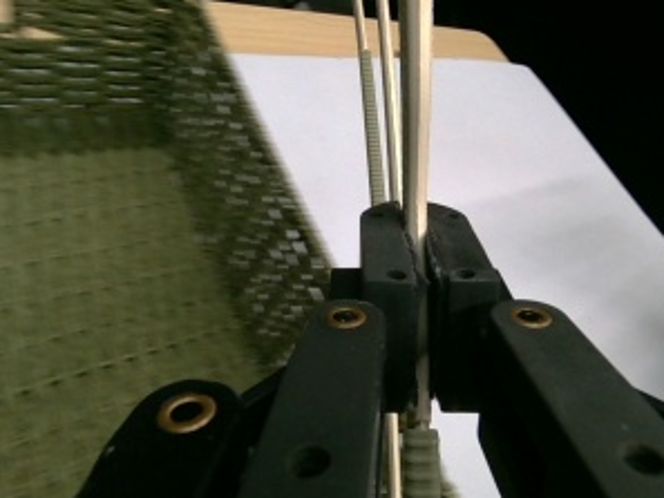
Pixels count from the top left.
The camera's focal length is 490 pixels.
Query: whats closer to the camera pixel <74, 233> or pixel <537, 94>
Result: pixel <74, 233>
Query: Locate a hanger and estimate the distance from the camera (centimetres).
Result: Not in the image.
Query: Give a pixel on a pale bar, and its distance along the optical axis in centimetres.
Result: <416, 112>, 9.0 cm
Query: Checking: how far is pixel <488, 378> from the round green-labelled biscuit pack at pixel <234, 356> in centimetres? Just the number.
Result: Not in frame.
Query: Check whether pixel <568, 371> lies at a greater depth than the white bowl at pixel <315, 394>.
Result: No white bowl in this image.
